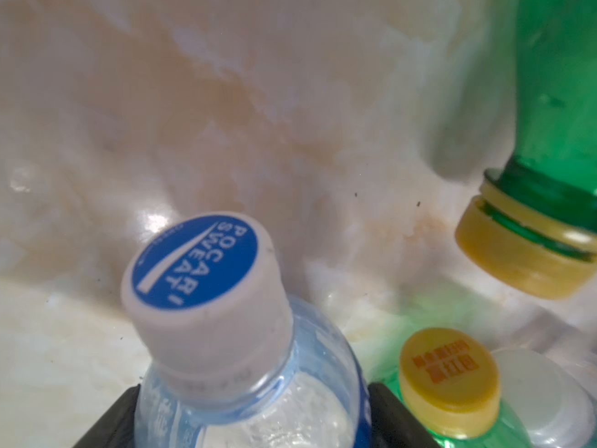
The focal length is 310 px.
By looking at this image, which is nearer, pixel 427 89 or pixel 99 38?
pixel 99 38

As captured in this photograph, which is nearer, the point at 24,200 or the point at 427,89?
the point at 24,200

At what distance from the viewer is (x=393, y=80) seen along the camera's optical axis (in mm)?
88

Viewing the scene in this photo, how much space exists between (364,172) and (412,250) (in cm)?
4.3

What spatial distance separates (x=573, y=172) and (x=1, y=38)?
0.407 feet

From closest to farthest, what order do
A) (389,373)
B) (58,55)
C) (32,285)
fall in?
(58,55), (32,285), (389,373)

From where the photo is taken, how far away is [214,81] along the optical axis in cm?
7.2

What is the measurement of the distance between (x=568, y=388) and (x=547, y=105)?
147 millimetres

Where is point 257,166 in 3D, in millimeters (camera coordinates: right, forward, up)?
(-12, 86, 15)

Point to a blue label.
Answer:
(201, 263)

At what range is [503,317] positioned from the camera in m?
0.17

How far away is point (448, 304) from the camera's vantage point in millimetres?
151

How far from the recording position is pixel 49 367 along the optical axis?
0.319ft

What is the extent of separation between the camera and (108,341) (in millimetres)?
100

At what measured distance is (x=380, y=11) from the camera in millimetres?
78

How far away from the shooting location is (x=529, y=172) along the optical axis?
0.274 ft

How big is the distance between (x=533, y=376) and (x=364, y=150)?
14.8 centimetres

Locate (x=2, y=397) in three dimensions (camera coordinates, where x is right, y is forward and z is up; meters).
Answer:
(-0.111, 0.097, -0.061)
